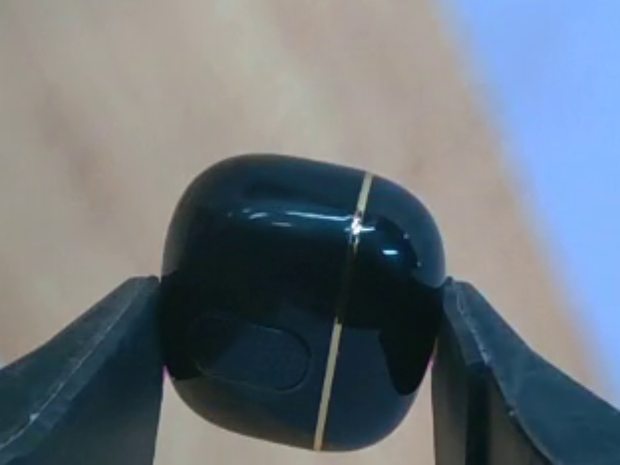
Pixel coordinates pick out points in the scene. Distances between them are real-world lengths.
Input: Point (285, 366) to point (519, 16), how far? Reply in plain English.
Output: ~401mm
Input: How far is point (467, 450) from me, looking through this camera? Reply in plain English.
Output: Maybe 97mm.
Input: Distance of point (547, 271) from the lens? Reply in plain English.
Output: About 547mm from the camera.
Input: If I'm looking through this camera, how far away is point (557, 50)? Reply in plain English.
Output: I'd say 478mm.
